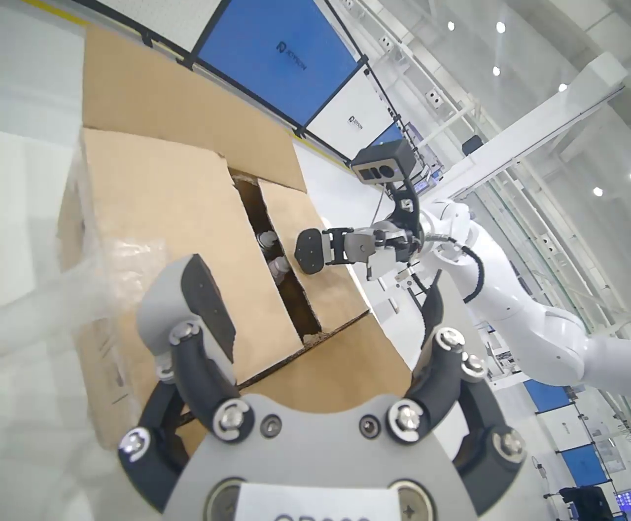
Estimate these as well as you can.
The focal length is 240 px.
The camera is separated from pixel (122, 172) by 0.182 m.
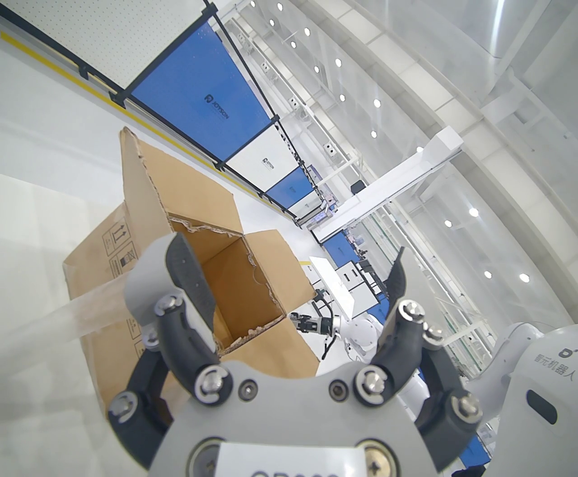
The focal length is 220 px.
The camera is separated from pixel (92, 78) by 1.592 m.
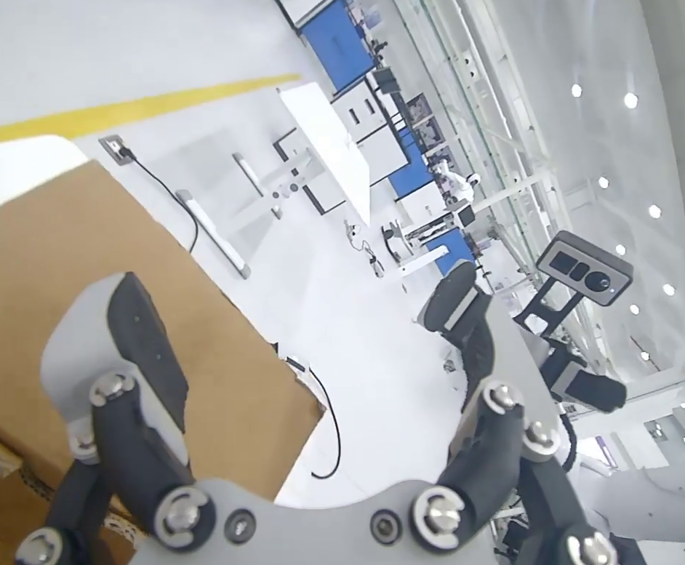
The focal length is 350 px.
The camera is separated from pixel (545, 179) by 6.100 m.
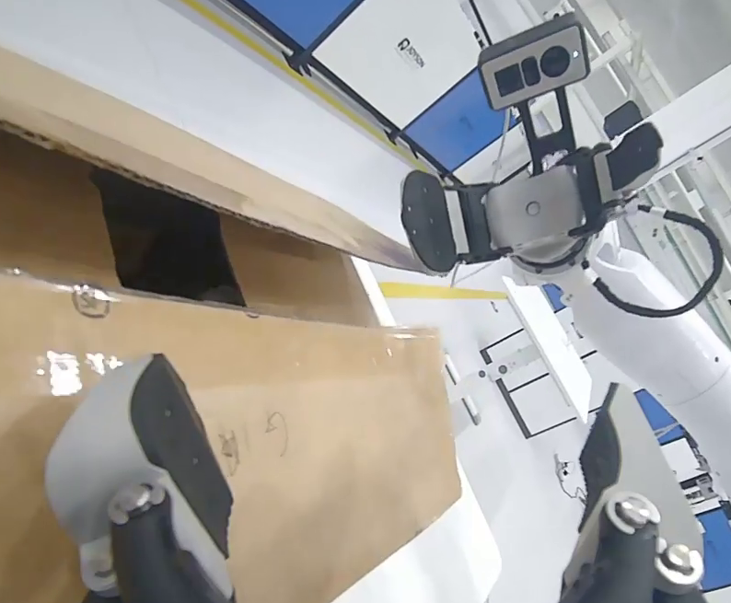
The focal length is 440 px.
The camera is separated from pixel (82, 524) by 0.079 m.
